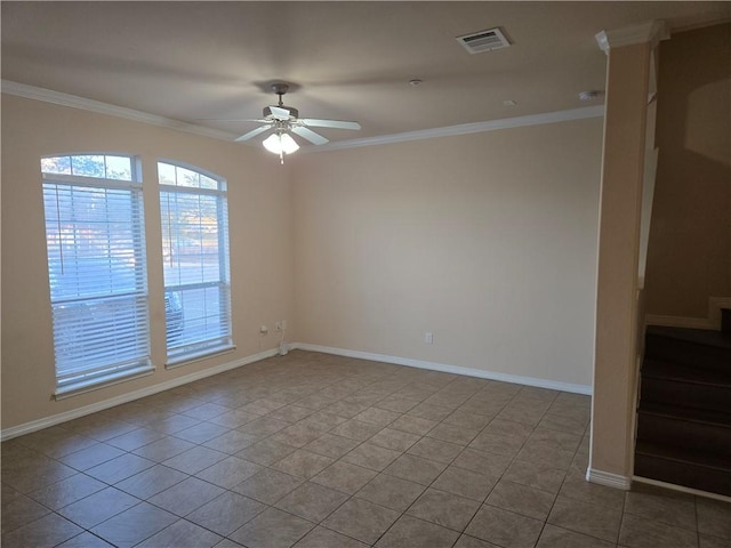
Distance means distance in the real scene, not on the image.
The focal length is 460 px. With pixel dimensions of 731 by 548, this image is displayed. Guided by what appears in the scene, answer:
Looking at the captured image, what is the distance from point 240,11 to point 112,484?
2.94 meters

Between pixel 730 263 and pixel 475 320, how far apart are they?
2.28 metres

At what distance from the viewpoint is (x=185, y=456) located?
3311mm

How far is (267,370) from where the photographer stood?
17.7 feet

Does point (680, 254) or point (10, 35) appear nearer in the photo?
point (10, 35)

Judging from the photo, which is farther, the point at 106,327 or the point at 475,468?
the point at 106,327

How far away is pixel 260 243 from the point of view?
5766 millimetres

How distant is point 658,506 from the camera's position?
2.64 meters

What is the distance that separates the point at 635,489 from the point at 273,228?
4.65 meters

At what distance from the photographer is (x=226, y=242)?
17.6 ft

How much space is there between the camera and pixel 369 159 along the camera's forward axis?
220 inches

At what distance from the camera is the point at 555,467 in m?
3.12

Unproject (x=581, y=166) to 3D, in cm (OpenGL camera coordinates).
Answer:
(207, 103, -437)

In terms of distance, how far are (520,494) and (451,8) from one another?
2.79 metres

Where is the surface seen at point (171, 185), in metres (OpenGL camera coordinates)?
(-2.01, 0.92, -4.75)

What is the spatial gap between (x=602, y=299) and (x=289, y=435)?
8.20ft

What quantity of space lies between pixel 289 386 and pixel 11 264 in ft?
8.69

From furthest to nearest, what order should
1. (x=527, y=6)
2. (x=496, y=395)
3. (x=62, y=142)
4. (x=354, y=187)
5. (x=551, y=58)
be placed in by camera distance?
(x=354, y=187) > (x=496, y=395) > (x=62, y=142) > (x=551, y=58) > (x=527, y=6)

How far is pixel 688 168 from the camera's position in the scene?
3.84m

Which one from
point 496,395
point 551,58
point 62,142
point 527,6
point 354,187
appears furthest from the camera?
point 354,187

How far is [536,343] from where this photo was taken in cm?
475

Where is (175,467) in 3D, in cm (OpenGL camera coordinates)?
(-131, -133, -315)

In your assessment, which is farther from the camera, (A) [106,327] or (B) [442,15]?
(A) [106,327]
